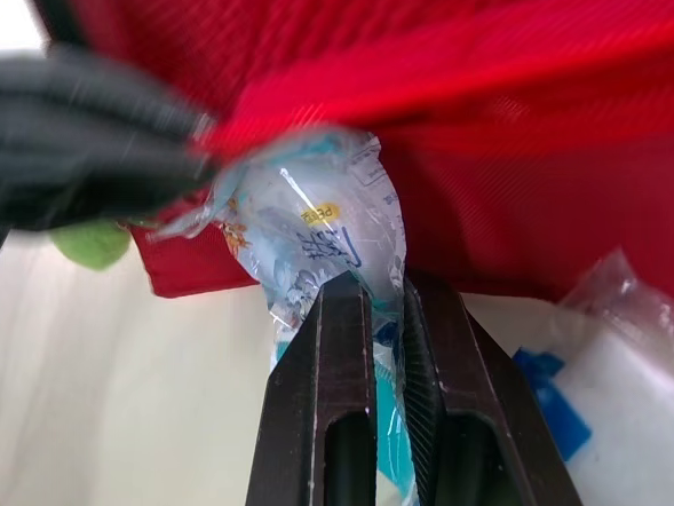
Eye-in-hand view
### What distance separates the point at (298, 171) from the camera? No need to be exact.
9cm

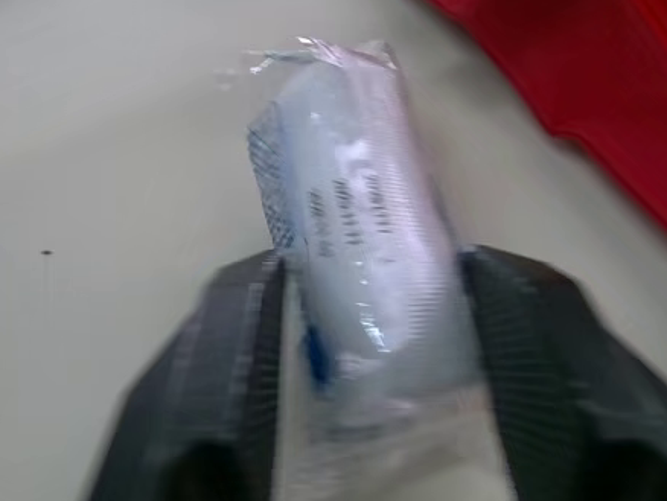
### What distance separates the white bandage roll at (357, 221) from the camera? No need to be exact.
10cm

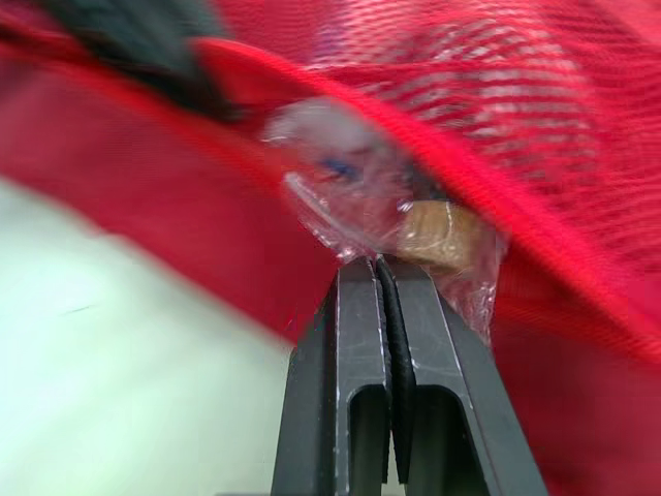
### What distance separates the point at (491, 111) from the camera? No need to be exact.
10cm

